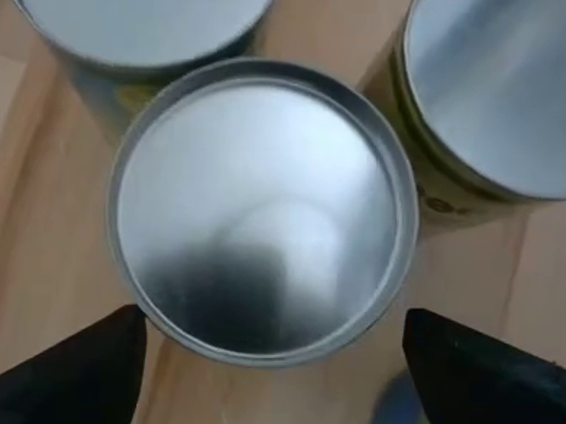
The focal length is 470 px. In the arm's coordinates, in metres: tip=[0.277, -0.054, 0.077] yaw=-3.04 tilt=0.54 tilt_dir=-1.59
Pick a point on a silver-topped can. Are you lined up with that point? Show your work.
Silver-topped can: at (263, 207)
Where the gripper would land: (286, 334)
Offset right in the picture ~ -0.006 m
Offset up in the picture ~ 0.027 m
Picture right, in the arm's axes = (cos(yaw), sin(yaw)) = (cos(-3.04), sin(-3.04)) = (-0.995, -0.101)
Picture up, in the arm's axes = (-sin(yaw), cos(yaw)) = (0.101, -0.995)
Move = offset right * picture right + offset up * picture up = -0.006 * (-0.995, -0.101) + 0.027 * (0.101, -0.995) = (0.009, -0.026) m
Goal = tip + move = (0.277, -0.054) + (0.009, -0.026) = (0.286, -0.080) m
Length of the move = sqrt(0.009**2 + (-0.026)**2) = 0.028 m
Lined up (within 0.02 m)? 0.028 >= 0.02, so no
